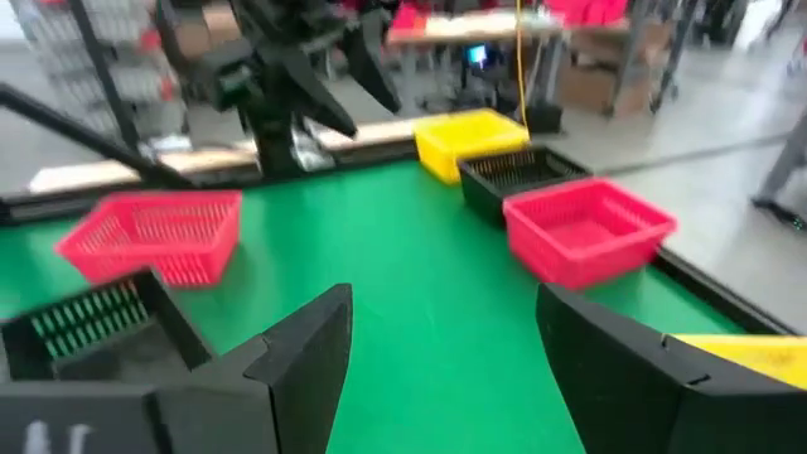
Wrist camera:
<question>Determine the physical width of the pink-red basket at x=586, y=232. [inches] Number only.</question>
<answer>6.4</answer>
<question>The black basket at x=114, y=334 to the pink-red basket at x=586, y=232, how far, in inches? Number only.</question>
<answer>19.9</answer>
